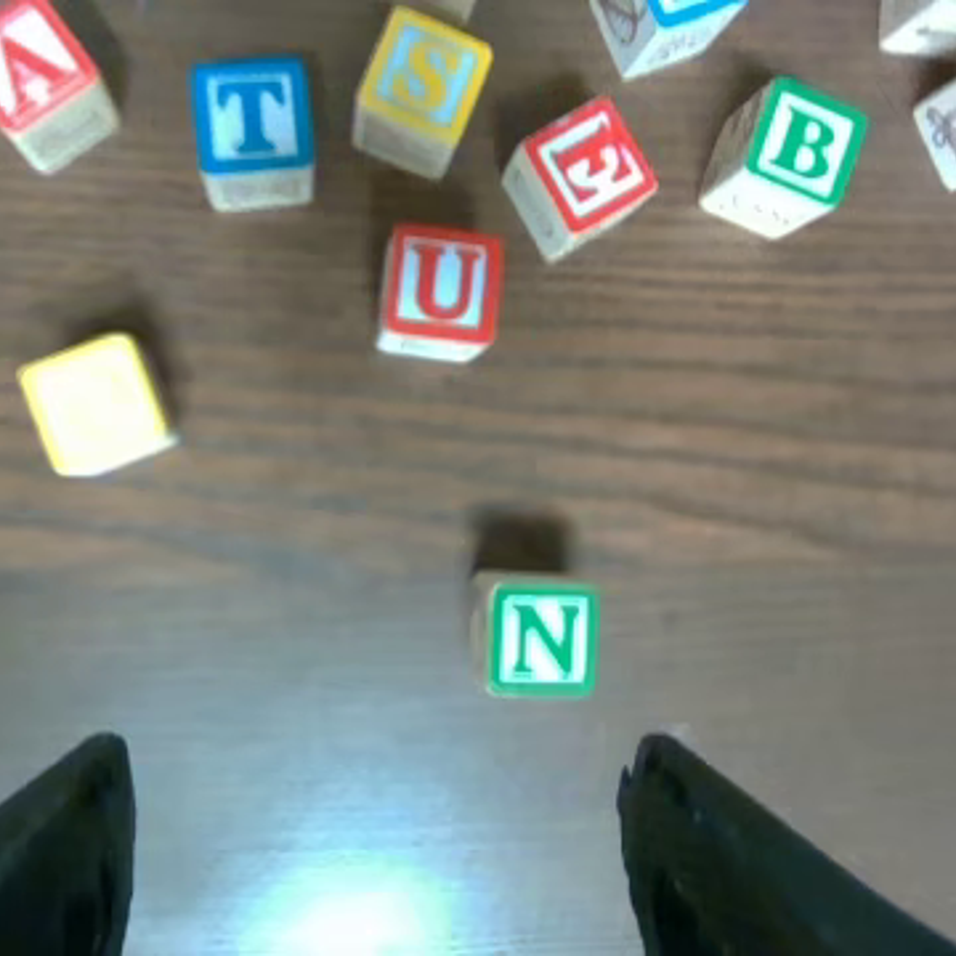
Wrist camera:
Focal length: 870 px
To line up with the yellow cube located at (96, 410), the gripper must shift left.
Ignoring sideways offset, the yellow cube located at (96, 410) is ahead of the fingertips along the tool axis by 14.1 centimeters.
